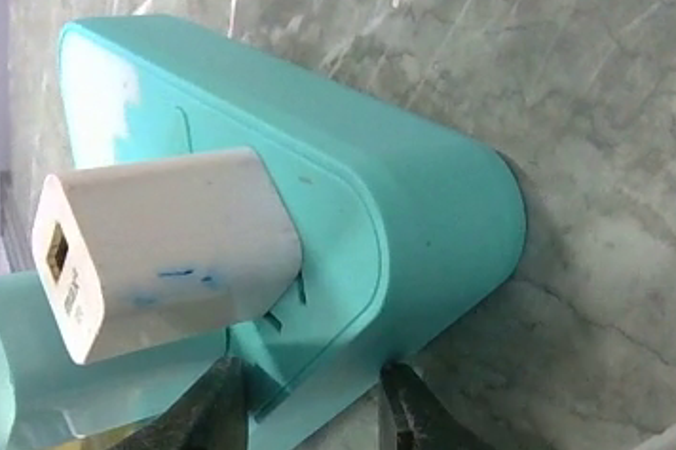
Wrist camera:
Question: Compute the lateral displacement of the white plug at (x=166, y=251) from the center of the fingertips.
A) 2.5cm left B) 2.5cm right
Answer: A

